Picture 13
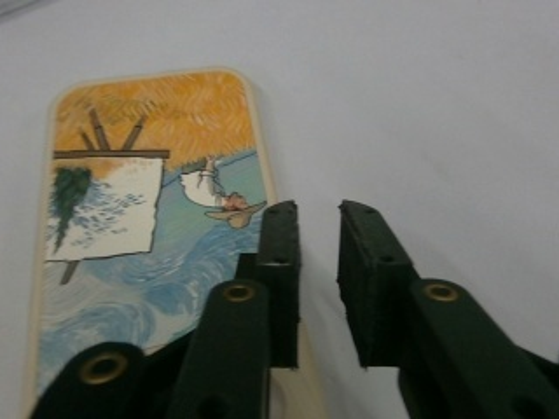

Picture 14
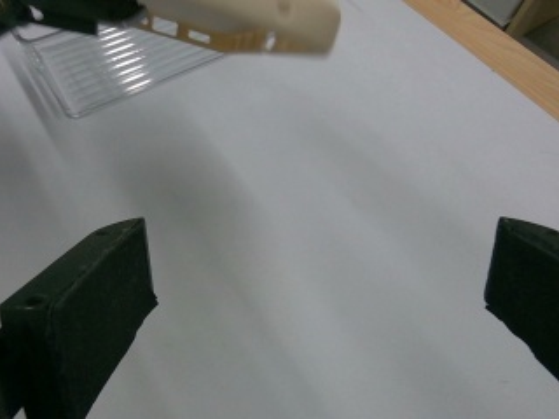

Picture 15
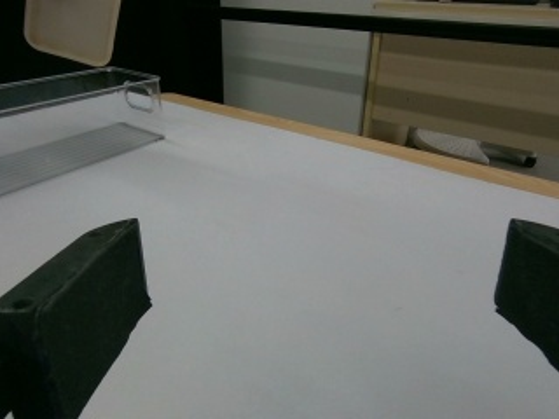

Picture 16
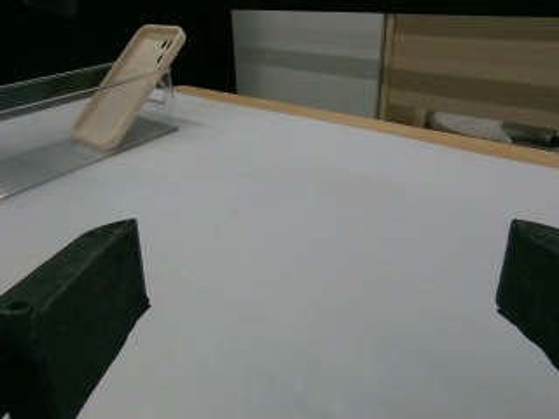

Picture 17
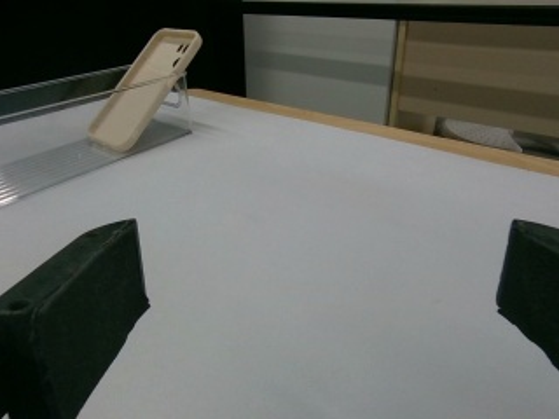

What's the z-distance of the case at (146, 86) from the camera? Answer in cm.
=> About 41.4cm.
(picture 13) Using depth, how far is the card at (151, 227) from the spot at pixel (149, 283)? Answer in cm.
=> About 2.1cm.
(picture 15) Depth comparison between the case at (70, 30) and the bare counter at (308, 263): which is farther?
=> The case.
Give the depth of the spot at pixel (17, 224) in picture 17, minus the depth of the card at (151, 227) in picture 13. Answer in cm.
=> 17.2cm.
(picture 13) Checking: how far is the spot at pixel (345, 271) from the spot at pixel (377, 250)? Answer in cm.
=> About 1.8cm.
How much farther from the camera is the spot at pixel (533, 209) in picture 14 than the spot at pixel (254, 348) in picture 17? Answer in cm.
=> 9.8cm.
